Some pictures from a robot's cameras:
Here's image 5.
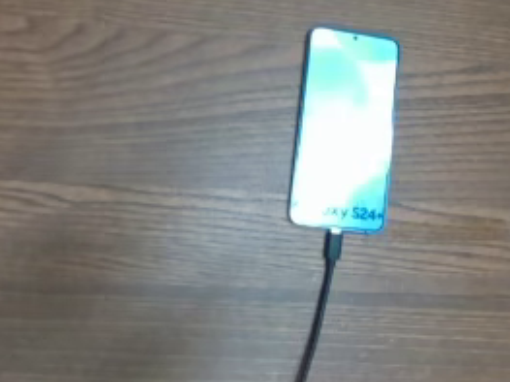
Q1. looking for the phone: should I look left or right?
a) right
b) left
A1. a

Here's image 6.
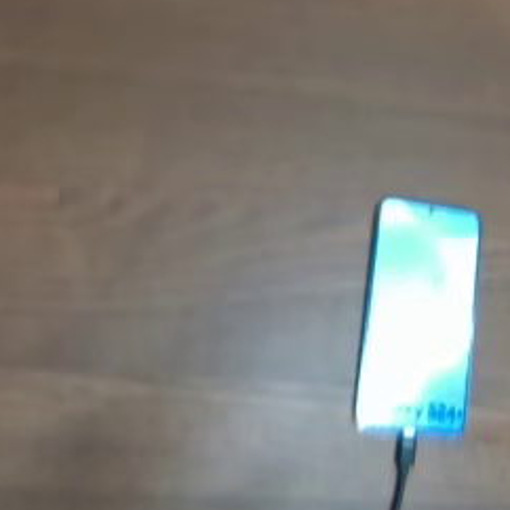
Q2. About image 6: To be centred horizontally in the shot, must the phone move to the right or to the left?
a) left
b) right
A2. a

